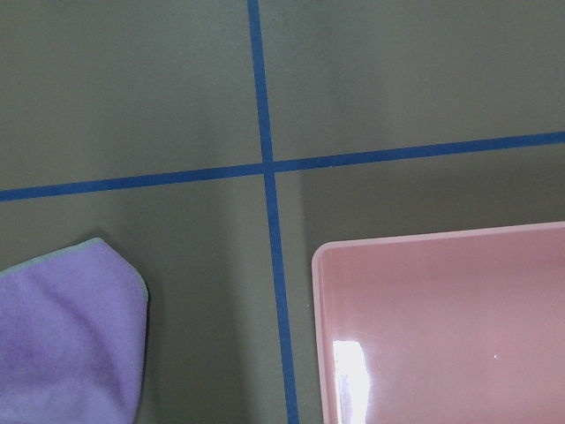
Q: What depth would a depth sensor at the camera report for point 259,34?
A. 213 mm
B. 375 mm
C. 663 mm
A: B
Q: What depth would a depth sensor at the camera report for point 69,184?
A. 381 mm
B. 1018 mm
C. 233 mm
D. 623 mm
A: A
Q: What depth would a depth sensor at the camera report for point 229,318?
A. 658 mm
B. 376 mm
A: B
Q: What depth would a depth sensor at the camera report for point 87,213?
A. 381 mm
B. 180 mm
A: A
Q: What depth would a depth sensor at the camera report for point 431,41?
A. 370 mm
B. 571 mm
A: A
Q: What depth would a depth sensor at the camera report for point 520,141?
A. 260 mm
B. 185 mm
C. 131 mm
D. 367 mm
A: D
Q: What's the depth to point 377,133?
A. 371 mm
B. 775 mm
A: A
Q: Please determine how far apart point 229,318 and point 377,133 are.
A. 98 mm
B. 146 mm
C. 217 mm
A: C
